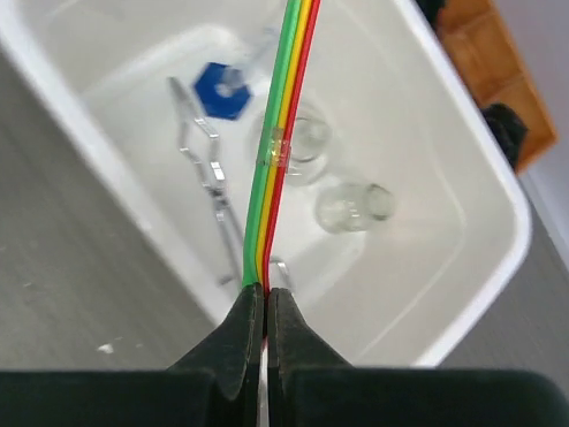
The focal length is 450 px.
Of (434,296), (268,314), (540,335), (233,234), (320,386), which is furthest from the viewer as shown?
(540,335)

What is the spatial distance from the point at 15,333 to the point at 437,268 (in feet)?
1.13

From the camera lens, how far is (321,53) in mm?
387

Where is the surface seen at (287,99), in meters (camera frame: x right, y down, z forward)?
(0.001, -0.034, 0.136)

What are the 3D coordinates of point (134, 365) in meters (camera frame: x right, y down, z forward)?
(-0.131, 0.132, 0.382)

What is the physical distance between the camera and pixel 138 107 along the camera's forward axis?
408 millimetres

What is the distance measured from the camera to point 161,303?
1.305ft

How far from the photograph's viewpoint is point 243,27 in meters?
0.43

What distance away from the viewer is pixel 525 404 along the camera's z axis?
0.03 metres

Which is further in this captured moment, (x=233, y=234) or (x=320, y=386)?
(x=233, y=234)

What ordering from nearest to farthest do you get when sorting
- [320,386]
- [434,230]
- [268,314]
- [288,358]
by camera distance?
[320,386], [288,358], [268,314], [434,230]

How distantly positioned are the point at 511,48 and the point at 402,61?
0.940 ft

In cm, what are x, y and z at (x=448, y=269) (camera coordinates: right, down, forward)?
(12.9, 4.4, 35.6)

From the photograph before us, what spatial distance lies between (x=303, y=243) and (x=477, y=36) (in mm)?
340

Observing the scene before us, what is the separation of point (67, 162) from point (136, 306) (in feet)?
0.45

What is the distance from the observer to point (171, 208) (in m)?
0.41

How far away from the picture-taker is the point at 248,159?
0.44 metres

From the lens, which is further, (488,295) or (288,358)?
(488,295)

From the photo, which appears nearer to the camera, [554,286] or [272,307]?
[272,307]

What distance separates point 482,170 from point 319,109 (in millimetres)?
160

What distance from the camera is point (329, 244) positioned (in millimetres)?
469

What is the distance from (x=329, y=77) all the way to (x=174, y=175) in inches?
6.40

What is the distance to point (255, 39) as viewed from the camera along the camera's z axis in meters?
0.43
